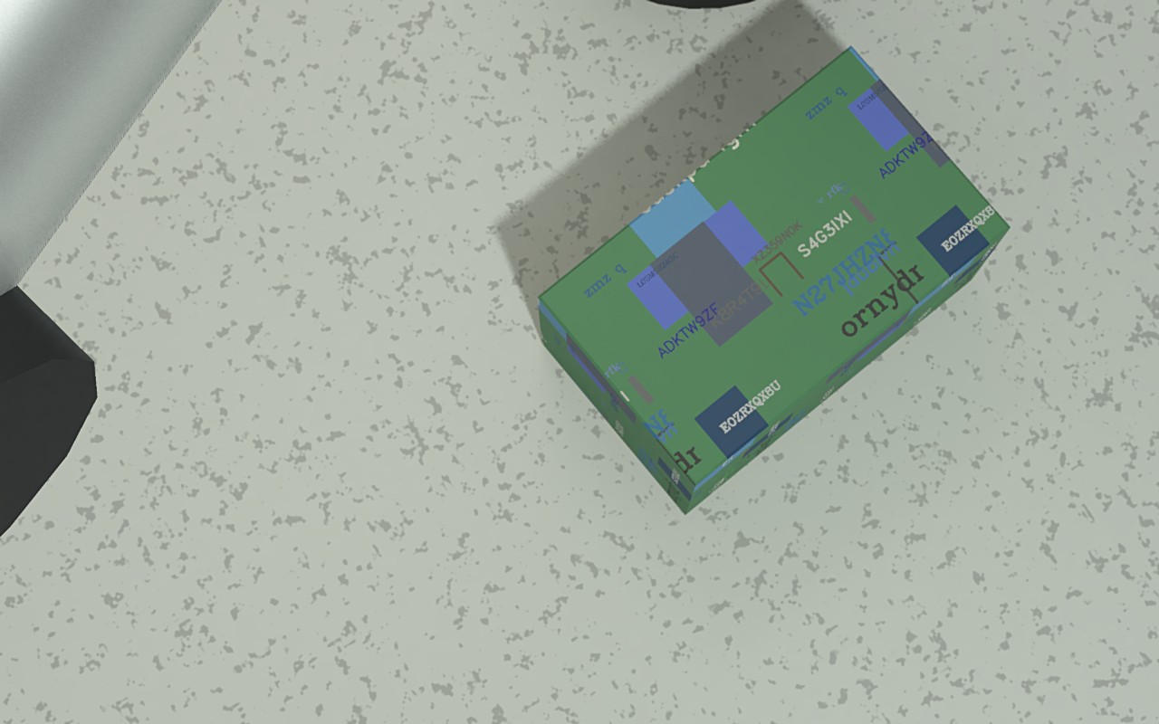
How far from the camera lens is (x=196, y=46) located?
769 millimetres

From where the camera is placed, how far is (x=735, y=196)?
685 mm

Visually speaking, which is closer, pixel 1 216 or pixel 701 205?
pixel 1 216

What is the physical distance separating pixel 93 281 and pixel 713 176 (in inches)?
8.12

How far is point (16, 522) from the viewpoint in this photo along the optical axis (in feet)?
2.434

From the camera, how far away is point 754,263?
26.82 inches

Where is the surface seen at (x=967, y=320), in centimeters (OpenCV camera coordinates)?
(12.2, -1.3, 75.2)

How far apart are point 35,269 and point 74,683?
131 millimetres

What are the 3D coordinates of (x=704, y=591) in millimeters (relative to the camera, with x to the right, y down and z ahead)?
(39, 71, 737)

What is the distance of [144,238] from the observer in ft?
2.487

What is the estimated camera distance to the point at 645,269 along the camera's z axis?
68.1 cm

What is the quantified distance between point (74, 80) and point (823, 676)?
1.353ft

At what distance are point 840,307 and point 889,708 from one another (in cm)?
13.4

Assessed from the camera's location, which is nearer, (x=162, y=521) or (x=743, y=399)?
(x=743, y=399)

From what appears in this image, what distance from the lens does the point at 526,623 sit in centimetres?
73.6

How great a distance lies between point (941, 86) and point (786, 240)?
11.4 centimetres

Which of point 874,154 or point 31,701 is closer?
point 874,154

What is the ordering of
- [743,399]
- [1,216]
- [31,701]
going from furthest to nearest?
[31,701] > [743,399] > [1,216]

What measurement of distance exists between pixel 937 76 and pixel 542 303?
0.557ft

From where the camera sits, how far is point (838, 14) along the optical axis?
2.527ft

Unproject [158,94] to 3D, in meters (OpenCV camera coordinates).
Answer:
(-0.135, -0.086, 0.766)

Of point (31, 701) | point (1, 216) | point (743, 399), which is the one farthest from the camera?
point (31, 701)

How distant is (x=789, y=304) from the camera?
0.679 metres
